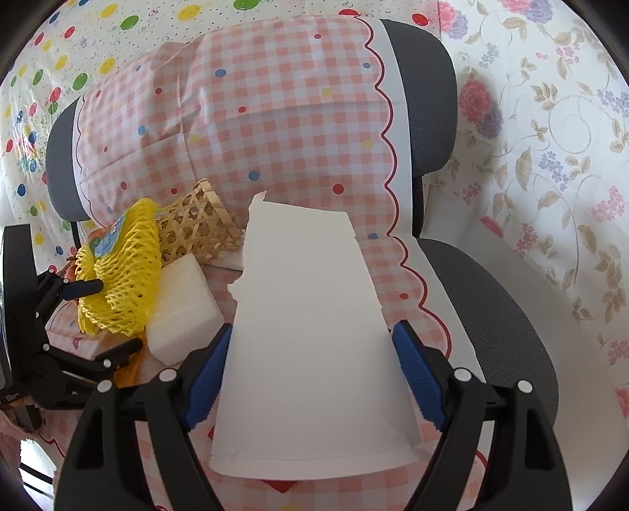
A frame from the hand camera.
Please tell me the depth of the torn white card at (311, 346) as seen from the camera.
A) 47 cm B) 11 cm C) 23 cm D) 5 cm
Answer: B
Please tell me the depth of the wicker basket at (197, 227) as seen from the camera.
A) 23 cm B) 50 cm C) 74 cm D) 34 cm
Answer: A
Please tell me the depth of pixel (237, 391) as seen from the camera.
A) 4 cm B) 8 cm
Answer: B
Please tell me the depth of pixel (491, 177) as seen from the camera.
A) 69 cm B) 13 cm C) 39 cm D) 23 cm
Answer: C
